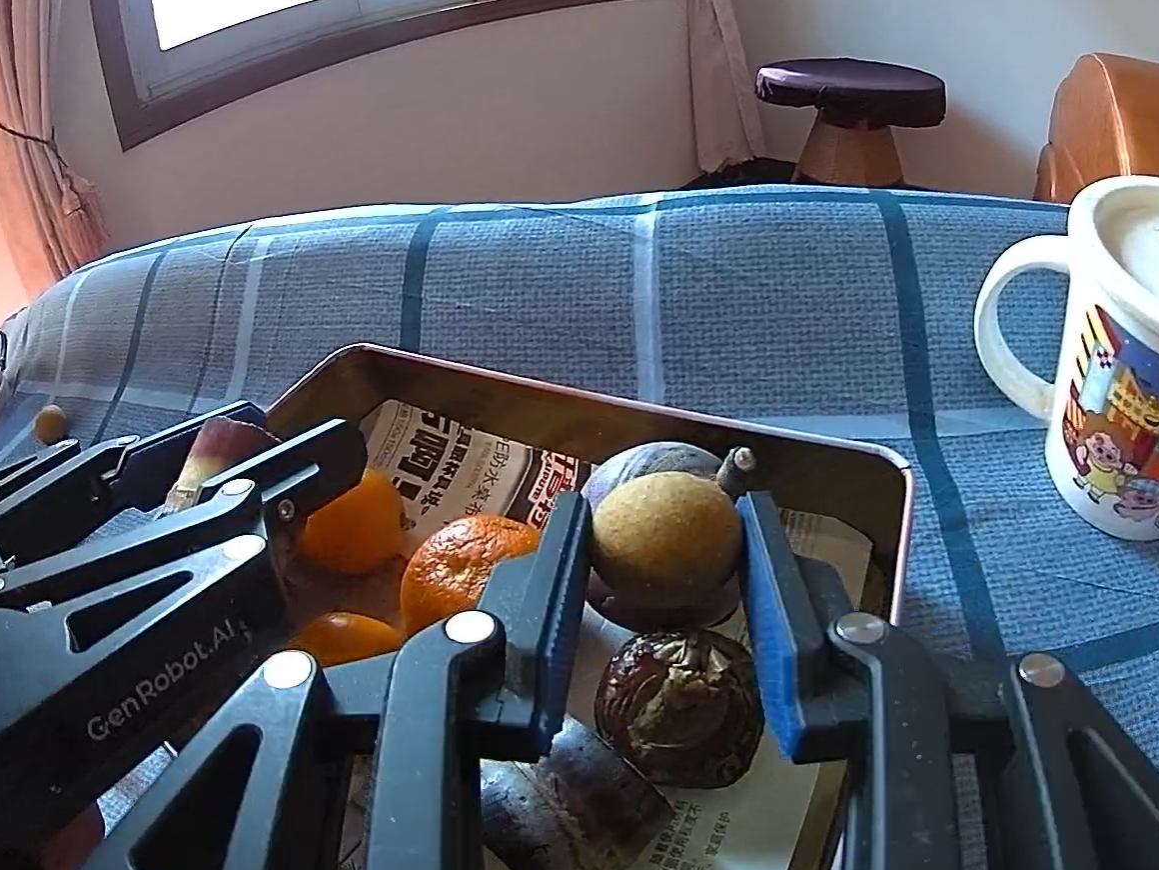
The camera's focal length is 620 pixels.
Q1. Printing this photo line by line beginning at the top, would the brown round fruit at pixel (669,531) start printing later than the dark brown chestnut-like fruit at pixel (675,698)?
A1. No

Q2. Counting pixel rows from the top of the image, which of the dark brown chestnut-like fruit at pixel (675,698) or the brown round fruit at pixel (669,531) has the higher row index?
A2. The dark brown chestnut-like fruit

